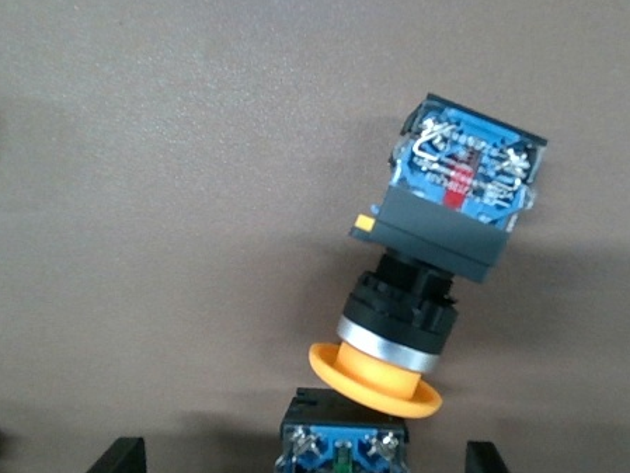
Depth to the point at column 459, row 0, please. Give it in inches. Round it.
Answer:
6 inches
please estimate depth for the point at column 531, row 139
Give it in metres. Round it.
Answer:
0.13 metres
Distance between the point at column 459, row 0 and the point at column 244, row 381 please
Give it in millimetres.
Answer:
134 millimetres
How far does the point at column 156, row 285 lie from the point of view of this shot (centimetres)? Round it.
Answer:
18 centimetres
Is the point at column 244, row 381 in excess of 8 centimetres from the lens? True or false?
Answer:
true
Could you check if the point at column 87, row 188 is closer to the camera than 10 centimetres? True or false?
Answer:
false
